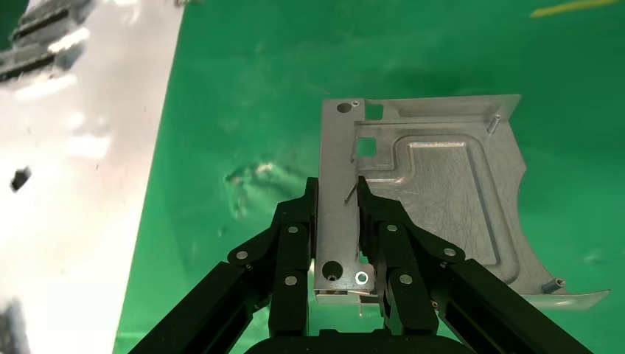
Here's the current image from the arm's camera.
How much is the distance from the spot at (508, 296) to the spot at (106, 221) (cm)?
46.4 cm

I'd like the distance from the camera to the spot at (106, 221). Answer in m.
0.418 m

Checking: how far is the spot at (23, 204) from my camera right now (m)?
0.472 m

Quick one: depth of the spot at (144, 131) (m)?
0.427 m

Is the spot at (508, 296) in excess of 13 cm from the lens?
no

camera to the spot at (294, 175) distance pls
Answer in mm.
253 mm

